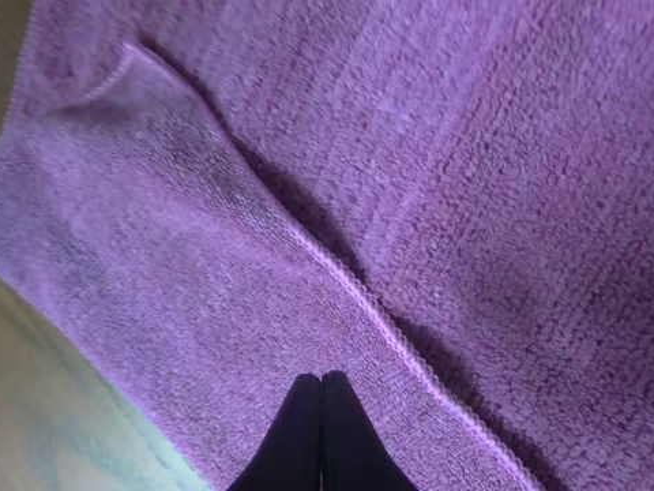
### Who's closer to the camera, the point at x=116, y=296 or the point at x=578, y=423?
point at x=578, y=423

### Of the point at x=44, y=242 and the point at x=398, y=374, which sits deeper in the scene?
point at x=44, y=242

### what depth is the point at x=363, y=274 at
Measure in centimeters. Digits only.
14.4

### What's the depth of the point at x=263, y=222 in this frame? Measure in centimeters. Digits only.
14.8

### Where along the depth axis is the point at x=226, y=458, counting from the camera? Measure in centimeters. Digits only.
15.9

### What's the spatial distance between the point at x=116, y=296 and the point at x=263, y=222? Measure in centimeters. Digits only.
7.0

### how far away is the point at x=44, y=242 from the point at x=226, y=458
Measure in centimeters. Digits only.
11.0

